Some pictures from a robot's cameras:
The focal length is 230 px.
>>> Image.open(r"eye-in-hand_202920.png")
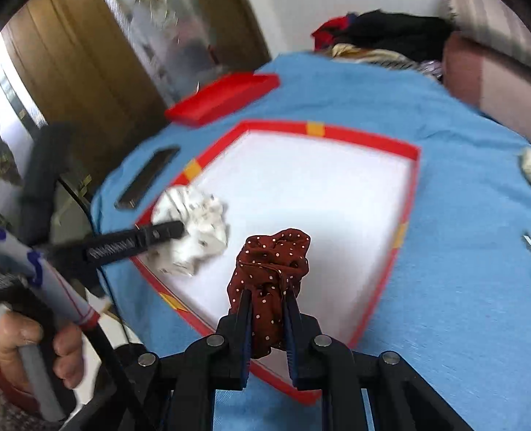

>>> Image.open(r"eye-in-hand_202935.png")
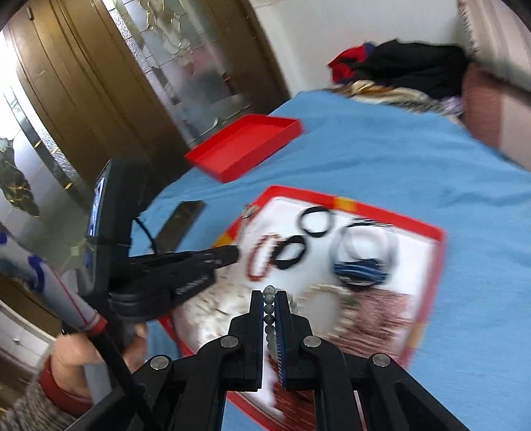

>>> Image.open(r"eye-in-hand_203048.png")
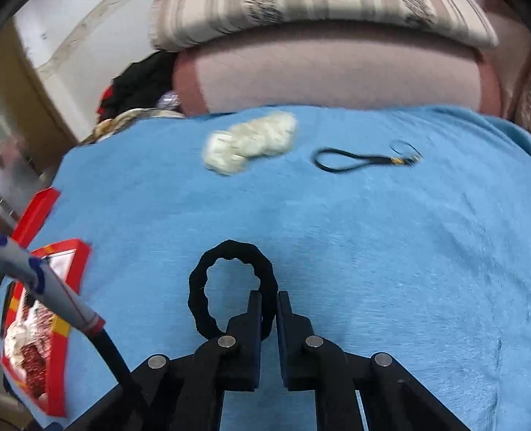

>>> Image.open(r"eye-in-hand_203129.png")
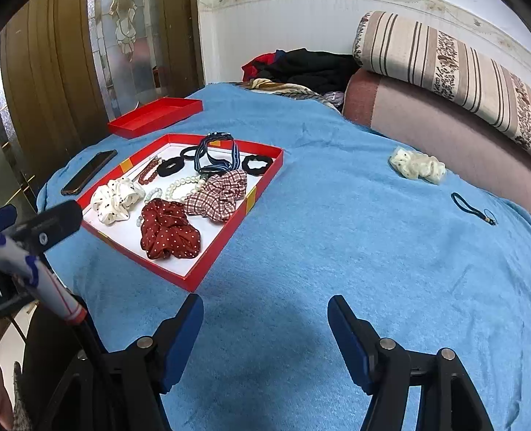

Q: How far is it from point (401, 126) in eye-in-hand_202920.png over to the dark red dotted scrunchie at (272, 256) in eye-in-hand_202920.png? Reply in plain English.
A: Best guess: 10.9 inches.
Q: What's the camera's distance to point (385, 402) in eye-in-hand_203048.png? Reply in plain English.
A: Point (385, 402) in eye-in-hand_203048.png sits about 1.5 inches away.
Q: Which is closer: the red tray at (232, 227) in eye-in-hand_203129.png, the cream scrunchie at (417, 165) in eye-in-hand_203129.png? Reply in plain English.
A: The red tray is closer to the camera.
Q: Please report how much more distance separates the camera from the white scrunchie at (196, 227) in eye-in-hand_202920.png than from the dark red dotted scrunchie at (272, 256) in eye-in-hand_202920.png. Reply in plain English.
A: Close to 2.7 inches.
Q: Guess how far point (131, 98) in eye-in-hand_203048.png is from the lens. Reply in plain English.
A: 20.5 inches from the camera.
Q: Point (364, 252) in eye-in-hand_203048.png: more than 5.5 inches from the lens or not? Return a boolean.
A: True
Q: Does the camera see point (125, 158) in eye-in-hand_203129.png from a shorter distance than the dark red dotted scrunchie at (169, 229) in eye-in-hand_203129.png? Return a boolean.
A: False
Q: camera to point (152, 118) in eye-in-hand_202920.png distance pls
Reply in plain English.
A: Roughly 30.6 inches.
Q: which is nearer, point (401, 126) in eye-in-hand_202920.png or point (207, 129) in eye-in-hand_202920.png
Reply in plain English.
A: Should be point (401, 126) in eye-in-hand_202920.png.
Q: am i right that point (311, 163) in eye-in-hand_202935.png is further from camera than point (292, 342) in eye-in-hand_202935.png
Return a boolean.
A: True
